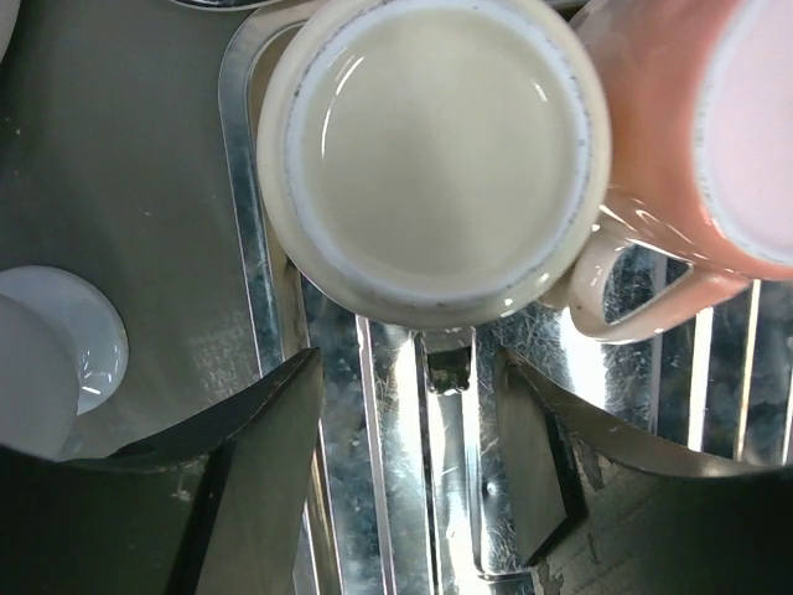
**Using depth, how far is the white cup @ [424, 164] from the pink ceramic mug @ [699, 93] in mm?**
58

